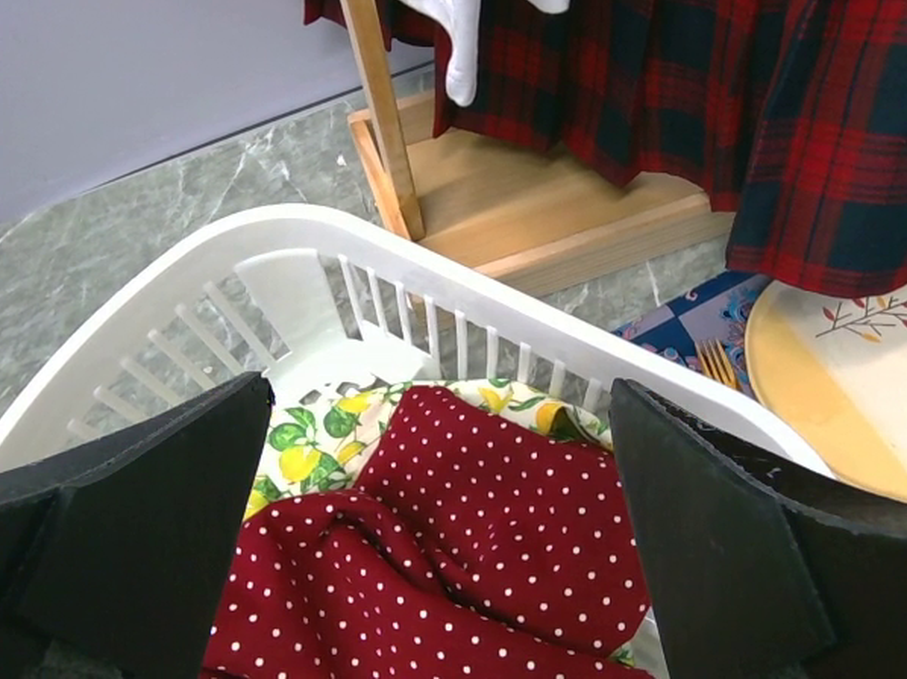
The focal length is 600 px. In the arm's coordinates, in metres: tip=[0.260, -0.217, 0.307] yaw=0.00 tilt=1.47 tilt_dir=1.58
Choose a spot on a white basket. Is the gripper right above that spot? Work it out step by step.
White basket: at (276, 247)
Spot straight below the gripper: (471, 552)
Gap right in the picture ≈ -0.124 m
Gap up in the picture ≈ 0.180 m
Picture right, in the arm's axes = (cos(yaw), sin(yaw)) = (cos(0.00), sin(0.00)) = (1.000, 0.000)
Picture up, in the arm's axes = (-sin(yaw), cos(yaw)) = (0.000, 1.000)
Move = gap right · picture right + gap up · picture up = -0.124 · (1.000, 0.000) + 0.180 · (0.000, 1.000) = (-0.124, 0.180) m
Target = tip + move = (0.260, -0.217) + (-0.124, 0.180) = (0.136, -0.037) m
Distance to move = √((-0.124)² + 0.180²) = 0.219 m
Lined up (within 0.02 m)? 0.219 ≥ 0.02, so no
